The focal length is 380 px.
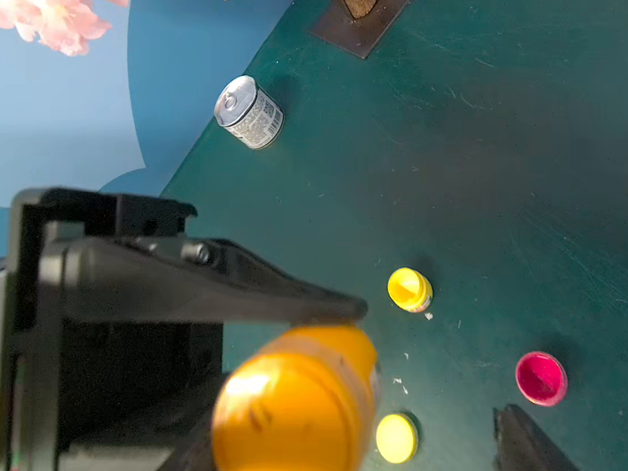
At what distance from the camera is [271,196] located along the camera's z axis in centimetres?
51.2

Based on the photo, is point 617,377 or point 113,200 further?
point 617,377

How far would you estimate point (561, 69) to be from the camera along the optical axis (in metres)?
0.344

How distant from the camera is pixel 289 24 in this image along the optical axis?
63.2cm

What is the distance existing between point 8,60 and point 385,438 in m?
0.626

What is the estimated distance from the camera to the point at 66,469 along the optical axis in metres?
0.124

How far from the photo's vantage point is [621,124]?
297 millimetres

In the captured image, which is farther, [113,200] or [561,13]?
[561,13]

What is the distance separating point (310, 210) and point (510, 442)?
0.389m

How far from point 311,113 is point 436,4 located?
210 mm

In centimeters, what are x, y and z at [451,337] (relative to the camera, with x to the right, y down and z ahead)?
(12.2, 8.3, 32.2)

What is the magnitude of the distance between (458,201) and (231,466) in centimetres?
32.9

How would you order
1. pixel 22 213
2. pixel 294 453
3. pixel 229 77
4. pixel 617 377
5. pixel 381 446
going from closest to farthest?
1. pixel 294 453
2. pixel 22 213
3. pixel 617 377
4. pixel 381 446
5. pixel 229 77

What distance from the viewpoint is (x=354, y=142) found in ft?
1.512

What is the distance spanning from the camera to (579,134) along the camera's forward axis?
31.4 centimetres

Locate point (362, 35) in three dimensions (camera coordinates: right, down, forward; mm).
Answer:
(71, -265, 520)

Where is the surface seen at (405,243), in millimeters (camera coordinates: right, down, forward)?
(96, 7, 378)

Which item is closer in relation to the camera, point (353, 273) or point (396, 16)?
point (353, 273)

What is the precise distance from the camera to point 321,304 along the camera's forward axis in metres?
0.119

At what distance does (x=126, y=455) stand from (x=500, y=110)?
393 millimetres

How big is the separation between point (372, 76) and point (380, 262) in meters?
0.241

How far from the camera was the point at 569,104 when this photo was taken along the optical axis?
1.077 feet

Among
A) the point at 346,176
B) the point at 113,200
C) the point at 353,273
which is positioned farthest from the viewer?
the point at 346,176
